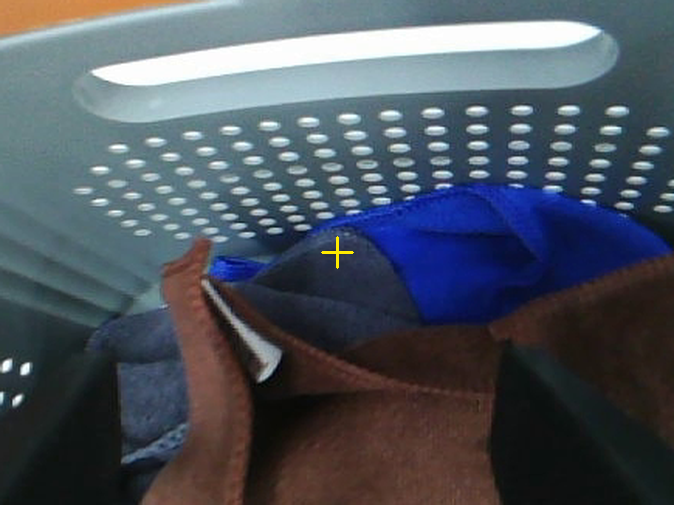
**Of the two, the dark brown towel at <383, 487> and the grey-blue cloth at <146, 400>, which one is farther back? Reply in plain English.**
The grey-blue cloth, it's more distant.

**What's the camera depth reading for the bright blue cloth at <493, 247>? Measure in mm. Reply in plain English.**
It's about 240mm away.

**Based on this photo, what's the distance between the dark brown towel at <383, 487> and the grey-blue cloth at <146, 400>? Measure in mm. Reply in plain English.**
I'd say 85mm.

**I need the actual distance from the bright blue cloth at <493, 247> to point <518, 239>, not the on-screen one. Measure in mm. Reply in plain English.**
Straight line: 8mm.

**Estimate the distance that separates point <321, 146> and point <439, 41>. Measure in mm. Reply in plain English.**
Around 45mm.

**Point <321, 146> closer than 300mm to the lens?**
yes

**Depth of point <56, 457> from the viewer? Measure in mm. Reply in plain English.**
Somewhere near 93mm.

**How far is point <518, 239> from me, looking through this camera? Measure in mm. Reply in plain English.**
Roughly 237mm.

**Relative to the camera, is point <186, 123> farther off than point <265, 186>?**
no

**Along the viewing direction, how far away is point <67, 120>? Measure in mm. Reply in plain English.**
The camera is 181mm from point <67, 120>.

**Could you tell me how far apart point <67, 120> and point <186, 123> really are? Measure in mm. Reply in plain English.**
Best guess: 28mm.

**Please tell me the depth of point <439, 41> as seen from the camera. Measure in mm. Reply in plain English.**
Somewhere near 171mm.

